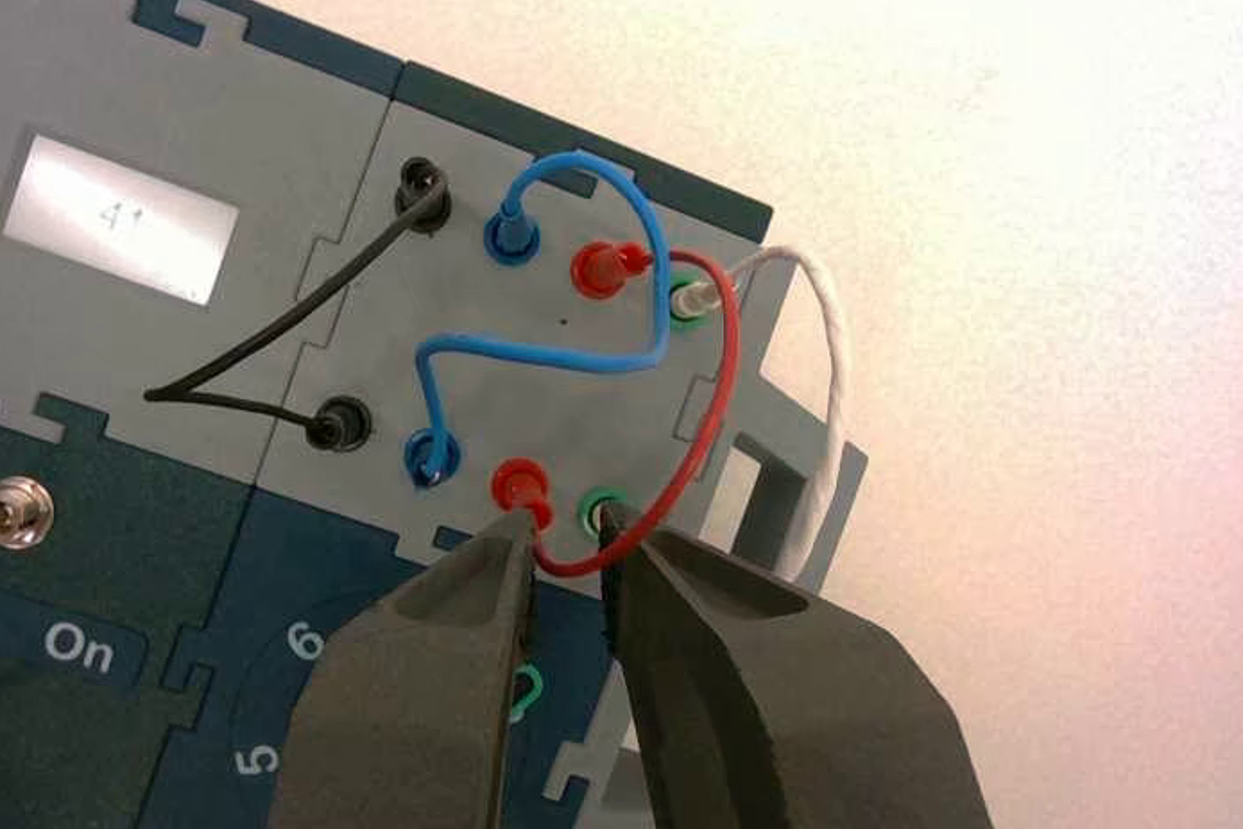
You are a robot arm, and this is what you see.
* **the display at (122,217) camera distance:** 18 cm
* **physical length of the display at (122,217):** 5 cm
